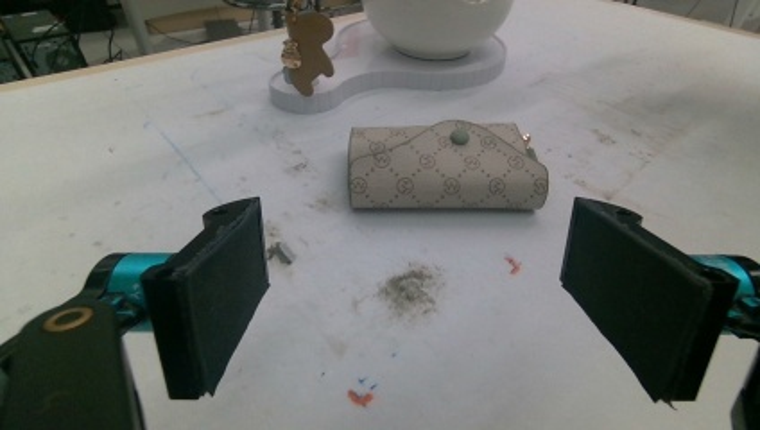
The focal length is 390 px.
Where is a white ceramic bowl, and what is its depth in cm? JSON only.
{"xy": [434, 29], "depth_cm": 31.5}
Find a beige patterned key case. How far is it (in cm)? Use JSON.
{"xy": [452, 165], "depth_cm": 20.5}
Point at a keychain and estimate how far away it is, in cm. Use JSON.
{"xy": [307, 63], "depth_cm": 27.1}
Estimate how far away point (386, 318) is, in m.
0.16
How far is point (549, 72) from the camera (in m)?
0.39
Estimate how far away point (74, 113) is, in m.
0.28
